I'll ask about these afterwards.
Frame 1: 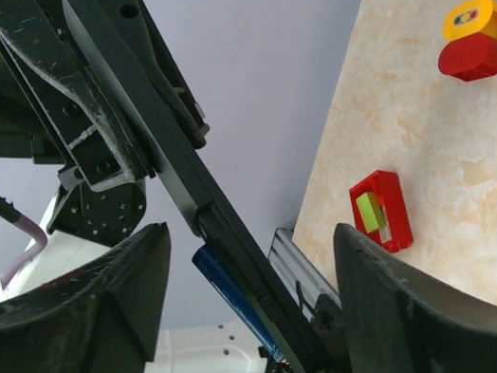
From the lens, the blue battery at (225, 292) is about 0.13 m away.
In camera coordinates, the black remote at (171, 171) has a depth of 0.13 m.
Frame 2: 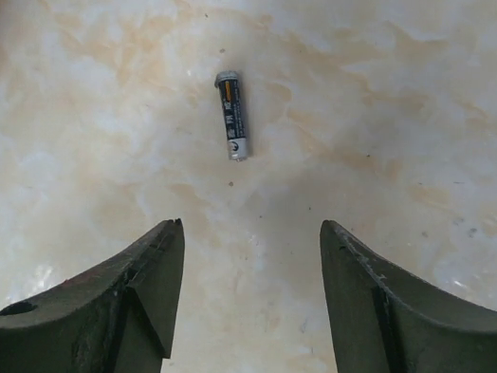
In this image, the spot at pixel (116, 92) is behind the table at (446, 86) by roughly 0.05 m.
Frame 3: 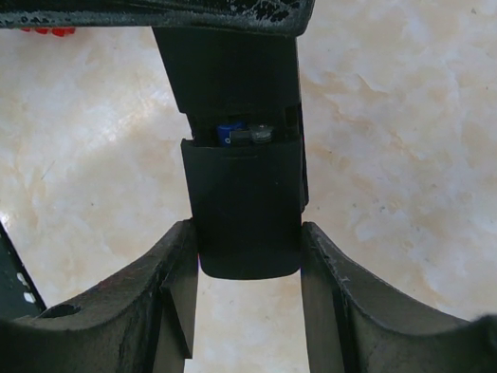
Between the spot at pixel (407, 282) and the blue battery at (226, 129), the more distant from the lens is the spot at pixel (407, 282).
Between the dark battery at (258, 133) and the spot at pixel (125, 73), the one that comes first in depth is the dark battery at (258, 133).
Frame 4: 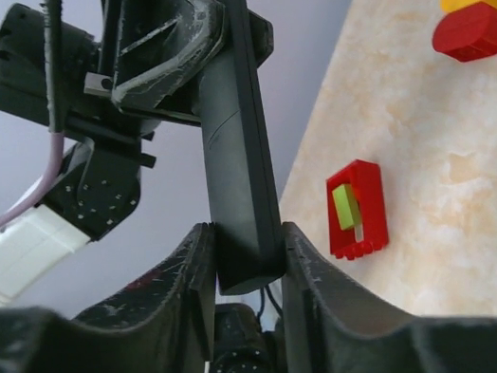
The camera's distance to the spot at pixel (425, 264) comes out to 0.38 m.
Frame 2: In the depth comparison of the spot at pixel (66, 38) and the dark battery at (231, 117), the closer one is the dark battery at (231, 117).
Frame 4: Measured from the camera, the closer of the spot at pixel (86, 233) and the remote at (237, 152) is the remote at (237, 152).
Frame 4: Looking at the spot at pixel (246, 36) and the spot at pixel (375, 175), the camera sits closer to the spot at pixel (246, 36).
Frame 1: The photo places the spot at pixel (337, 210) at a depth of 0.65 m.
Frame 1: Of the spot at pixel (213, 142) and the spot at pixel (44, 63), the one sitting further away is the spot at pixel (213, 142).
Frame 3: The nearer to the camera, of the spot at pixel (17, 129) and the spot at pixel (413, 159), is the spot at pixel (413, 159).
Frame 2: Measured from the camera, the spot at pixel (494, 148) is 0.17 m away.
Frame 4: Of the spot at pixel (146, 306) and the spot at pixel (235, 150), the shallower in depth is the spot at pixel (146, 306).
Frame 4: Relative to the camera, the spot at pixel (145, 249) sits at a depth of 0.75 m.
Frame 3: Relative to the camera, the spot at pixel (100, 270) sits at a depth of 0.33 m.
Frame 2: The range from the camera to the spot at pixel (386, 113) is 0.18 m.
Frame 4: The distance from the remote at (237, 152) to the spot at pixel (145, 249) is 0.65 m.
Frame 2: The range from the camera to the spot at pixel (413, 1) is 0.18 m.
